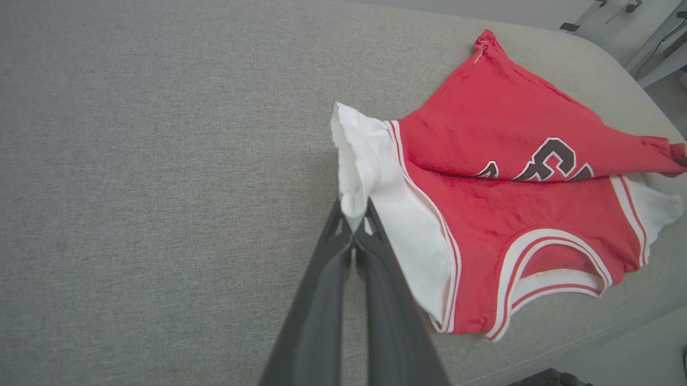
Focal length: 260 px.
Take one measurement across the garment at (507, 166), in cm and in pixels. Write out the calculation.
True span ≈ 27.0 cm
Edge pixels: (459, 67), (569, 291)
Apparent span = √((569 - 459)² + (291 - 67)²) = 250 px
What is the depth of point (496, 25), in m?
0.440
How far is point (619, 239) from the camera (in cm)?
25.6
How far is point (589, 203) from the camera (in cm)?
27.4
